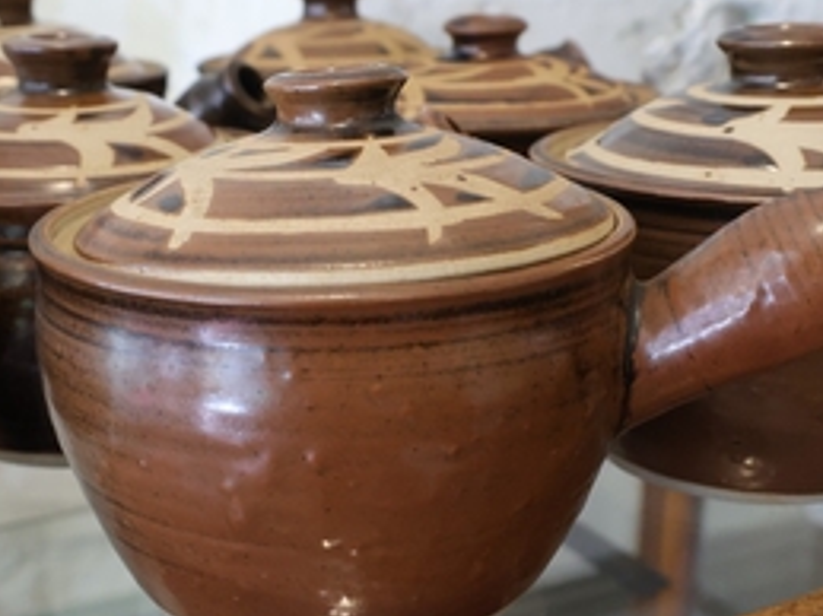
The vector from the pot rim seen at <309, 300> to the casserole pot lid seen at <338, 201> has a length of 4.1 cm.
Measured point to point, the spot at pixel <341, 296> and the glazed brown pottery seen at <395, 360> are 2.2 cm apart.
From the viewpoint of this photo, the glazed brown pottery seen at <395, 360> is 53.0 cm away.
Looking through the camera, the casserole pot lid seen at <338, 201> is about 55.4 cm away.
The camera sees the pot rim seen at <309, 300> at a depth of 52.4 cm.
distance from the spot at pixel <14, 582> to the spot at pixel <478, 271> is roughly 30.4 cm
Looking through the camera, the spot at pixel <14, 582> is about 77.0 cm away.
